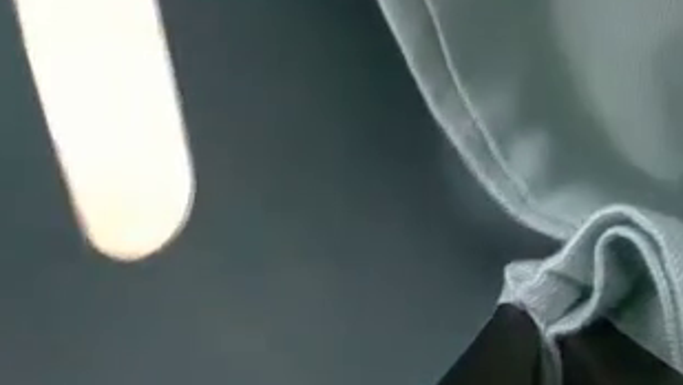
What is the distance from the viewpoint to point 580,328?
0.295 ft

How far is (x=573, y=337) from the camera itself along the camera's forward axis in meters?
0.09

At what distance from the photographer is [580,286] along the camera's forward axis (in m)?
0.10

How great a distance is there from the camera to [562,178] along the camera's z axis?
14.0cm

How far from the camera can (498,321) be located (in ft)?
0.31
